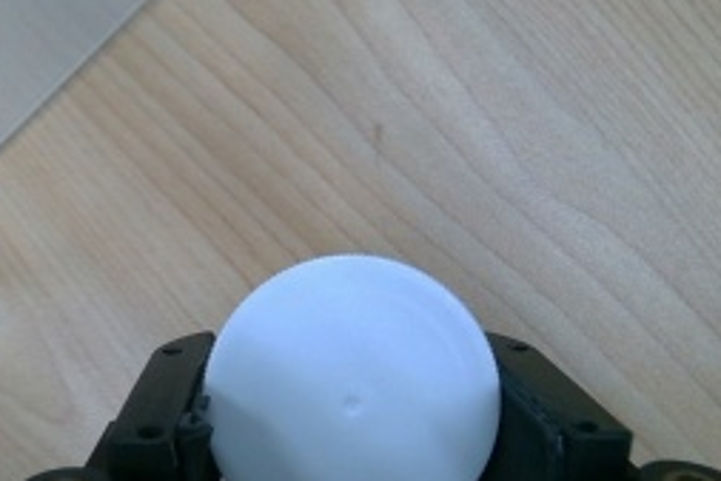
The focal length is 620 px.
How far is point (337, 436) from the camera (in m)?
0.080
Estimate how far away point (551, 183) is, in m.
0.146
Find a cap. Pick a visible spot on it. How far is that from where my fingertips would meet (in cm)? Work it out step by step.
Where the fingertips would meet: at (338, 372), depth ~ 11.2 cm
Cap: at (349, 394), depth ~ 8.0 cm
Forward = object depth - fingertip depth = 8.0 - 11.2 = -3.2 cm
Right of the fingertips ~ -0.1 cm
Down from the fingertips ~ 0.1 cm
Total distance = sqrt(forward**2 + right**2 + down**2) = sqrt((-3.2)**2 + (-0.1)**2 + 0.1**2) = 3.2 cm
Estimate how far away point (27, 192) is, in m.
0.150
